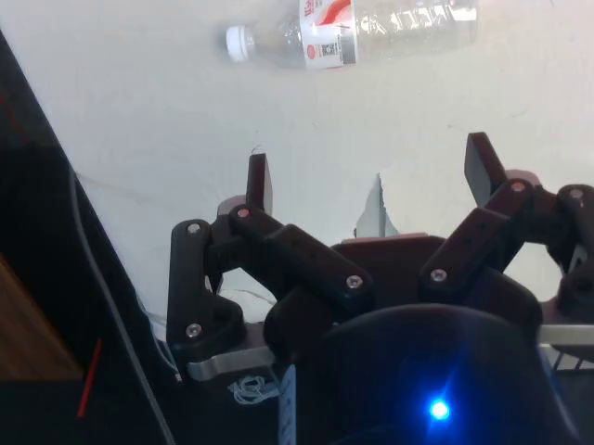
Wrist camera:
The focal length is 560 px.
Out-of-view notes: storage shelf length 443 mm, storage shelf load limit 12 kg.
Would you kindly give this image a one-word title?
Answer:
Reaching
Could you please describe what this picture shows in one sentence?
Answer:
A black robotic gripper with open fingers and a glowing blue light is above a white surface, with a clear plastic bottle lying on its side nearby.
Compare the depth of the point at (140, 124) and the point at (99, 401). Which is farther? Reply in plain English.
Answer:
Depth comparison of the point at (140, 124) and the point at (99, 401): the farther is the point at (99, 401).
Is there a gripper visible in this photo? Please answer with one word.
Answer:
Yes
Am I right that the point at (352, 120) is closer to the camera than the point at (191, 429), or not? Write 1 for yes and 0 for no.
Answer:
1
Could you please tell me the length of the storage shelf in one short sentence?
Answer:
The storage shelf is 443 mm long.
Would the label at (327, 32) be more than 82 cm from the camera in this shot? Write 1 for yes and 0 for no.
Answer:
0
